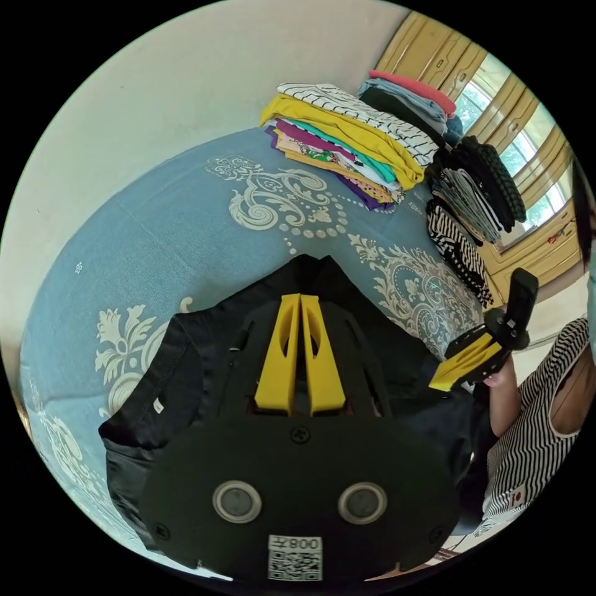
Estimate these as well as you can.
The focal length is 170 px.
Q: From the camera's point of view, is the spot at [363, 252] more than 70 centimetres away?
A: nope
Q: Let me know how far beyond the spot at [362, 254] the spot at [440, 225] sits along the viewing direction. (Unit: centimetres)
A: 12.1 centimetres
Q: Looking at this photo, what's the depth of the spot at [299, 244]? (Unit: centimetres)
A: 31.3 centimetres
Q: What's the front-to-back distance from the spot at [315, 285] to the spot at [325, 156], relative to the camera? (Unit: centimetres)
A: 7.7 centimetres
Q: Can you tell how far the spot at [256, 260] is from the camera? (Unit: centimetres)
A: 28.1 centimetres
Q: Distance of the spot at [362, 254] relative to the spot at [325, 156]? (Unit: centimetres)
A: 29.0 centimetres
